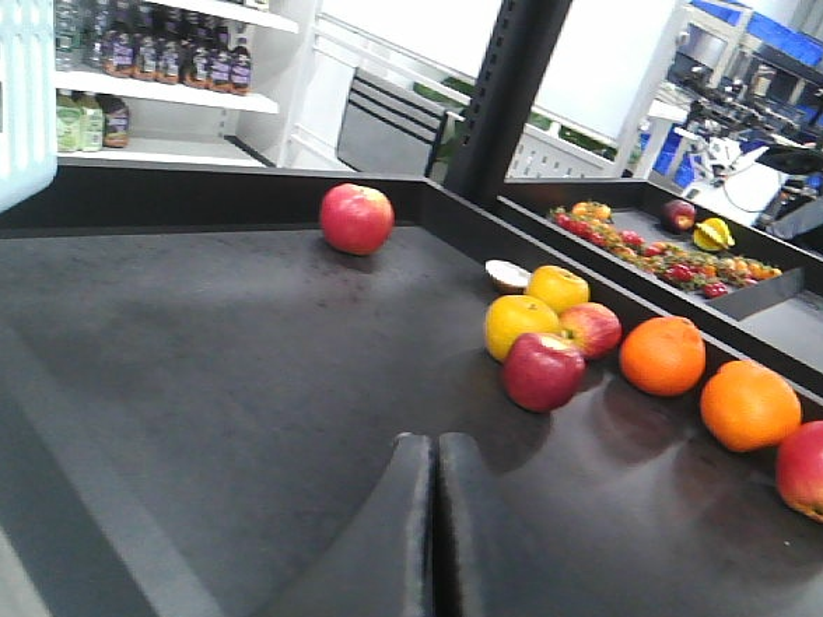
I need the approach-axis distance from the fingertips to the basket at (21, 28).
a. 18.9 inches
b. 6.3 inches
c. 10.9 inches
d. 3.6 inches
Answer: c
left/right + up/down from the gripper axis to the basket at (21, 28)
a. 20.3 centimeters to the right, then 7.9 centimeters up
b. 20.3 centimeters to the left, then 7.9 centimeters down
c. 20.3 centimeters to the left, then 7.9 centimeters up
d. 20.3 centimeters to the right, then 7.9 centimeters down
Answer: c
